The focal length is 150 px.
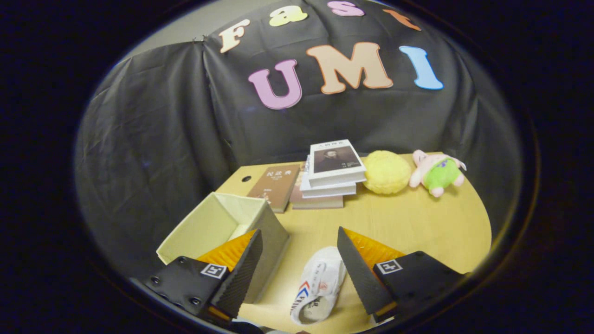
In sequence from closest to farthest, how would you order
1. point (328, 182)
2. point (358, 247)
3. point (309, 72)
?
1. point (358, 247)
2. point (328, 182)
3. point (309, 72)

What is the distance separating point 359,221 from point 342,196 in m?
0.122

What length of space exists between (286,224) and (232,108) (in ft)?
2.894

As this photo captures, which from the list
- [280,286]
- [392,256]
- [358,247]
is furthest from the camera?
[280,286]

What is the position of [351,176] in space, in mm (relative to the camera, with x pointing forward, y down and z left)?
(415, 10, -145)

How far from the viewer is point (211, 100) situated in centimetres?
79.8

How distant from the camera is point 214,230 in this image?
14.16 inches

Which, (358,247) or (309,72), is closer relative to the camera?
(358,247)

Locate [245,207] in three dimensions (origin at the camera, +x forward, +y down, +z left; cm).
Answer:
(34.1, 9.5, 13.2)

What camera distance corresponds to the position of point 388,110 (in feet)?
1.929

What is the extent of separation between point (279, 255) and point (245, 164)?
0.849m

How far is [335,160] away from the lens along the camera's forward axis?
0.491 m

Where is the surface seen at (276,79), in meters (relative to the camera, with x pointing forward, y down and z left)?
(0.674, -0.589, 0.134)

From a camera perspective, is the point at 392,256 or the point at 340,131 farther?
the point at 340,131

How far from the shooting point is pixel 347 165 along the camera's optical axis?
0.443m

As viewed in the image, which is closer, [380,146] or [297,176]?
[297,176]

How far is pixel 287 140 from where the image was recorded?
2.946ft

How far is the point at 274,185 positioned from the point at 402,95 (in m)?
0.758

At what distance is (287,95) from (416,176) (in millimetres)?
750

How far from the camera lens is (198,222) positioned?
31.5cm

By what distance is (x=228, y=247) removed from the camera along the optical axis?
99mm

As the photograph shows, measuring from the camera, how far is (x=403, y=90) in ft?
1.607

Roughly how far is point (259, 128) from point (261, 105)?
175 mm
